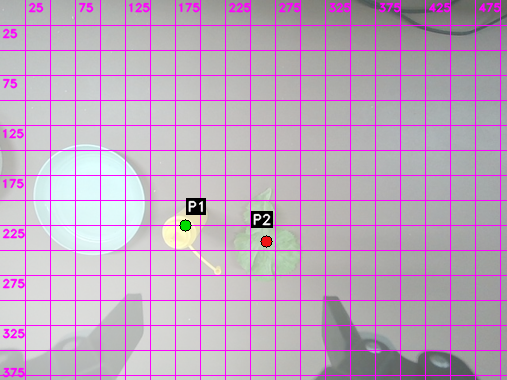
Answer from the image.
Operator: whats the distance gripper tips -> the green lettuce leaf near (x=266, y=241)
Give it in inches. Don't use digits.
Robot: sixteen inches
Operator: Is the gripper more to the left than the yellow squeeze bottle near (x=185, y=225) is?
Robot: no
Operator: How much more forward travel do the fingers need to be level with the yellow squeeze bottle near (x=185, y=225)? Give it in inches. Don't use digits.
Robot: ten inches
